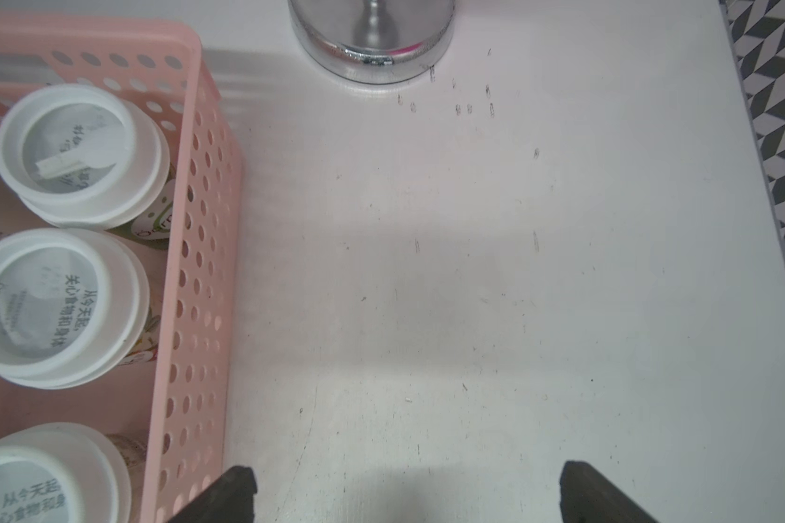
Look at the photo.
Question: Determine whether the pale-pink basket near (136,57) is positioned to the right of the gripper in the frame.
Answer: No.

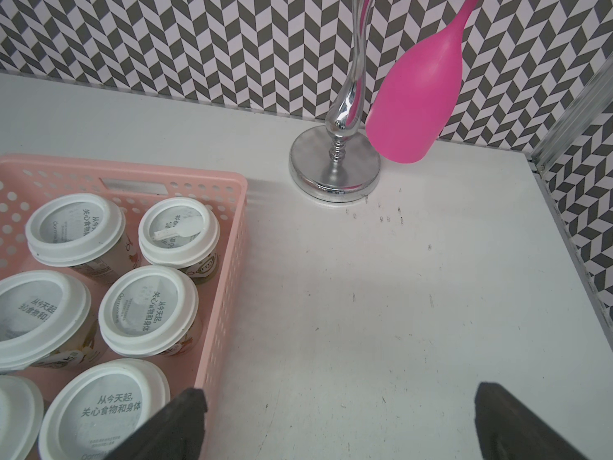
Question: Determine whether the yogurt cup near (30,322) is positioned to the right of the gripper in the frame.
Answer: No.

